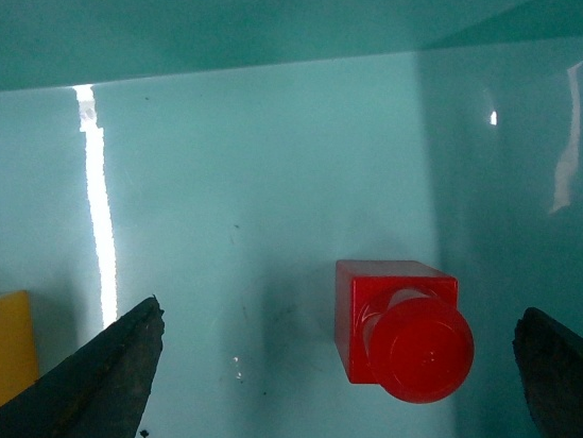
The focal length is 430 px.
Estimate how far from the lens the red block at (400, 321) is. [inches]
3.9 in, roughly.

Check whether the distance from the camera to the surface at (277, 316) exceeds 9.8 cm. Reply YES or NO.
YES

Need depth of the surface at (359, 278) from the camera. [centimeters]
The camera is 11.8 cm from the surface at (359, 278).

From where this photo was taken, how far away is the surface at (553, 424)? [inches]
Looks like 3.4 in.

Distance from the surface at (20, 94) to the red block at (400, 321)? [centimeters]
Close to 15.2 cm.

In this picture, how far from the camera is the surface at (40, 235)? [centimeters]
The surface at (40, 235) sits about 15.5 cm away.

